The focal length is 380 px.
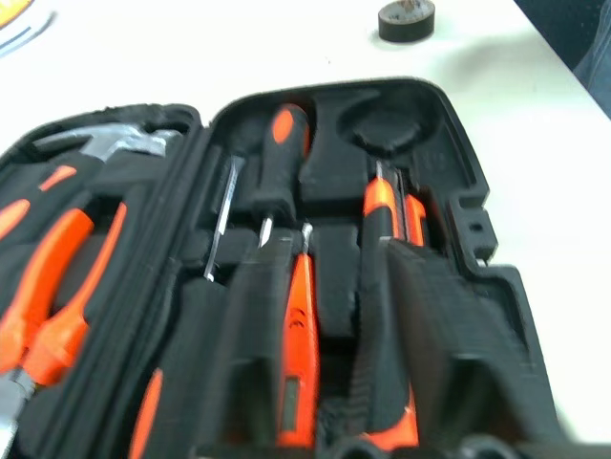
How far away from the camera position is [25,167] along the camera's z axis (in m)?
0.216

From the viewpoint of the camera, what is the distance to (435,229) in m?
0.154

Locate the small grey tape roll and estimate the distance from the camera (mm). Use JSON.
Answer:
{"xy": [406, 19], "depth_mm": 291}

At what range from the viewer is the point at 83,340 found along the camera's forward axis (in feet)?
0.423

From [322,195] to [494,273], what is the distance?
0.077 metres

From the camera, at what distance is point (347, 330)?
12.6 cm

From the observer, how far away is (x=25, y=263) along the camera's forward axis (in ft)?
0.524

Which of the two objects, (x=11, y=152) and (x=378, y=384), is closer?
(x=378, y=384)

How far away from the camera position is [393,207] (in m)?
0.156

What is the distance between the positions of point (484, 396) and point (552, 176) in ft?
0.522

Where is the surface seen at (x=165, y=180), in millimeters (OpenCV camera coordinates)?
(-68, -25, 182)

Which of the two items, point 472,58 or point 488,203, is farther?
point 472,58

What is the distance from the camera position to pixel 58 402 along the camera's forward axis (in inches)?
4.59

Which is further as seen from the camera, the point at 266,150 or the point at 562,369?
the point at 266,150

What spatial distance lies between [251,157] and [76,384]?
12.7 centimetres

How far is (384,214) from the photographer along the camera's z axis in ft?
0.497

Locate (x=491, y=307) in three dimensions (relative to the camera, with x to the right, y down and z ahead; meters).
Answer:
(0.061, 0.025, 0.124)

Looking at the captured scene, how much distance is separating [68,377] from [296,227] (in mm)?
99

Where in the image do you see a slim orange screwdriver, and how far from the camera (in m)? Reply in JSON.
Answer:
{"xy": [298, 326], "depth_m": 0.131}
